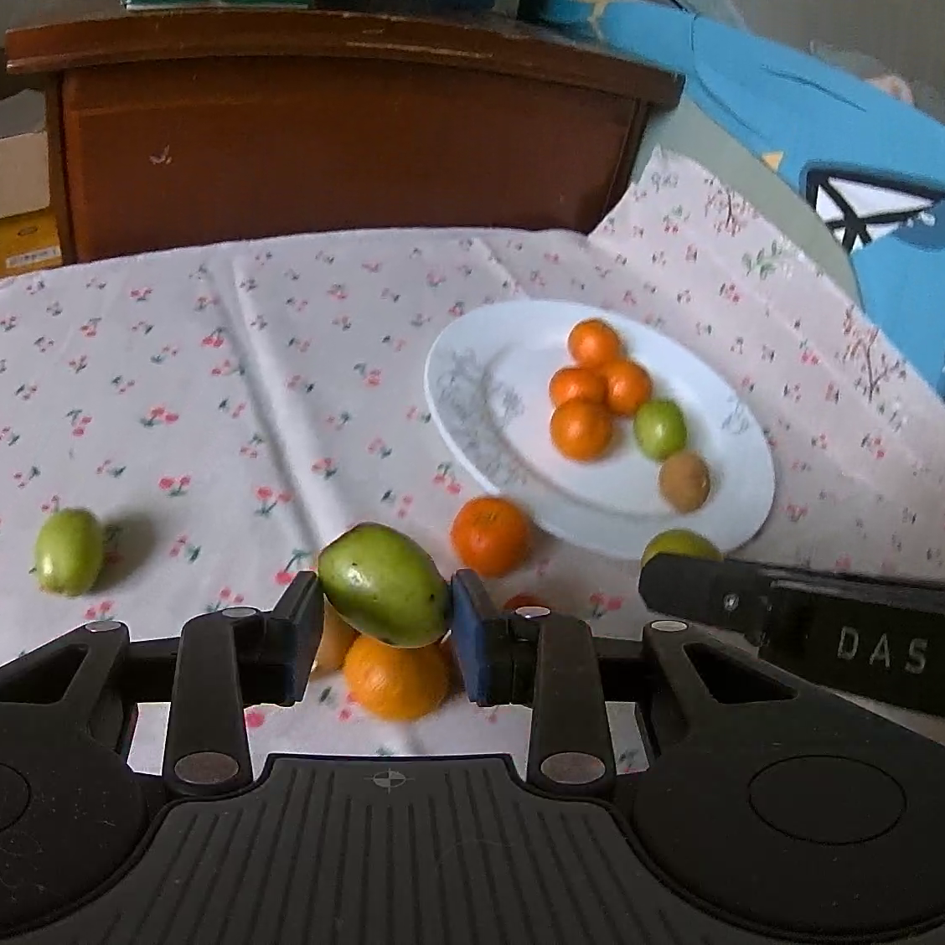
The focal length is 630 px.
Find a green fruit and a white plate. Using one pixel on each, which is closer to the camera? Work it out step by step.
Green fruit: pixel (379, 580), depth ≈ 13.7 cm
White plate: pixel (495, 360), depth ≈ 34.7 cm
Comparison: 13.7 < 34.7
Closer: green fruit
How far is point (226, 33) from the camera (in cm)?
29.5
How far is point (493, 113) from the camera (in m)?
0.403
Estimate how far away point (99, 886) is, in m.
0.040
